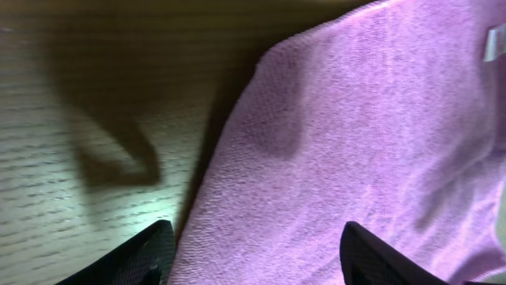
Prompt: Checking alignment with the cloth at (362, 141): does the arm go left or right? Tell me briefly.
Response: I'd say right.

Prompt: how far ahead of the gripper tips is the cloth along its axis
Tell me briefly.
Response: 7 cm from the fingertips.

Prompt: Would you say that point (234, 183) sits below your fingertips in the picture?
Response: No.

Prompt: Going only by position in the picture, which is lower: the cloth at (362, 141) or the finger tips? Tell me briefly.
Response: The finger tips are lower in the picture.

